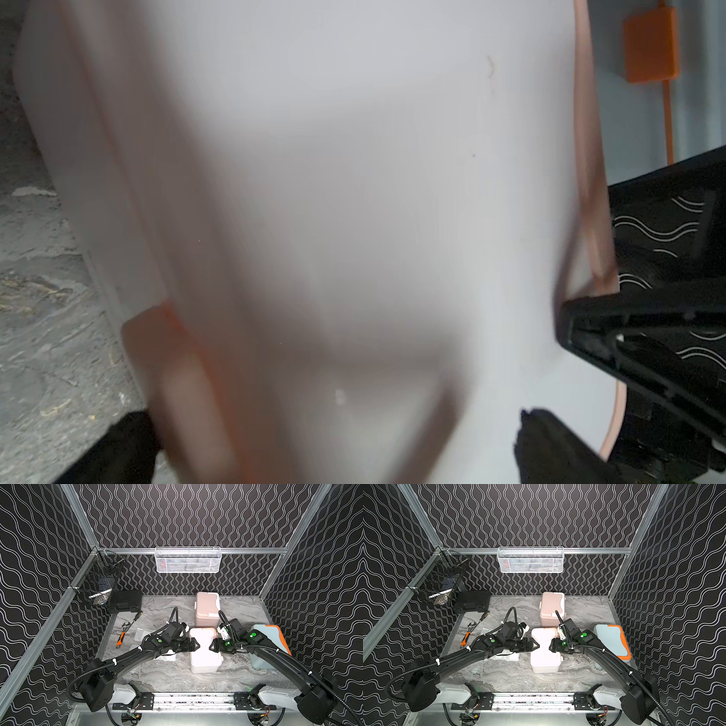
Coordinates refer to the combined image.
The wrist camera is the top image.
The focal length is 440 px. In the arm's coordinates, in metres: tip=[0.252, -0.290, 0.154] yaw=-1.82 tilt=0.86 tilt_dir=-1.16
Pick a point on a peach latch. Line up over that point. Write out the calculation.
Peach latch: pixel (193, 431)
Going straight down, the gripper lands at: (135, 317)
Gap right in the picture: about -0.027 m (measured parallel to the ground, though from here the point appears right of the landing spot)
Gap up in the picture: about 0.006 m (measured parallel to the ground, though from here the point appears below the landing spot)
Picture right, in the arm's axes = (cos(yaw), sin(yaw)) = (cos(-1.82), sin(-1.82)) = (-0.247, -0.969)
Picture up, in the arm's axes = (-sin(yaw), cos(yaw)) = (0.969, -0.247)
Move = gap right * picture right + gap up * picture up = -0.027 * (-0.247, -0.969) + 0.006 * (0.969, -0.247) = (0.012, 0.025) m
Target = tip + move = (0.252, -0.290) + (0.012, 0.025) = (0.264, -0.265) m
Length of the move = sqrt(0.012^2 + 0.025^2) = 0.028 m
Lined up to begin with (within 0.02 m)? 0.028 >= 0.02, so no
